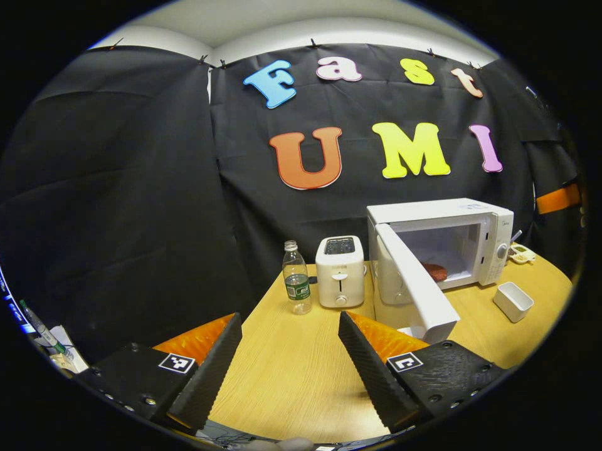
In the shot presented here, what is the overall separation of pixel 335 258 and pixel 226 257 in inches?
20.35

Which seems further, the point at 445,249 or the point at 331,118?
the point at 331,118

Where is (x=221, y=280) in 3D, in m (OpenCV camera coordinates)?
(-0.334, 0.264, 0.764)

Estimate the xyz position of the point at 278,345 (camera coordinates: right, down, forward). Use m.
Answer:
(-0.047, 0.296, 0.361)

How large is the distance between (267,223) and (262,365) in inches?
25.03

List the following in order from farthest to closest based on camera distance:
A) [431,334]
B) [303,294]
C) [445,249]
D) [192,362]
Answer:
[445,249]
[303,294]
[431,334]
[192,362]

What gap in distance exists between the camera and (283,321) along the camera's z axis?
0.449 m

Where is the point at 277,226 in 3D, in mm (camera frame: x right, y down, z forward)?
(-98, 4, 833)

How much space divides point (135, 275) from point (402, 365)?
0.743m

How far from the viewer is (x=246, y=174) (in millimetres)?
792

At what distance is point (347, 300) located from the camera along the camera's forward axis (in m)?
0.458

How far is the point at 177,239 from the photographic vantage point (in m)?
0.626

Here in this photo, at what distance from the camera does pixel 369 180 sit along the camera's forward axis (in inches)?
30.91

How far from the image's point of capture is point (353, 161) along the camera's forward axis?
77.7 centimetres

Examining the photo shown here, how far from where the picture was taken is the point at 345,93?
2.320 feet

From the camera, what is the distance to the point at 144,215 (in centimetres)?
52.2

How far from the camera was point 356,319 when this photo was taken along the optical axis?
4.95 inches

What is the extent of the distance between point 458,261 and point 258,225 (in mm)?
789

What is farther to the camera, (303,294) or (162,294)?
(162,294)

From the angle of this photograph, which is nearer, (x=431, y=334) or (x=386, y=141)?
(x=431, y=334)

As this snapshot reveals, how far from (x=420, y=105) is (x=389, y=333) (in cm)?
105.6

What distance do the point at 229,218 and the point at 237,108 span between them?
1.934 ft

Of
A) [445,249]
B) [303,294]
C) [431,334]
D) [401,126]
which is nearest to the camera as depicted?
[431,334]
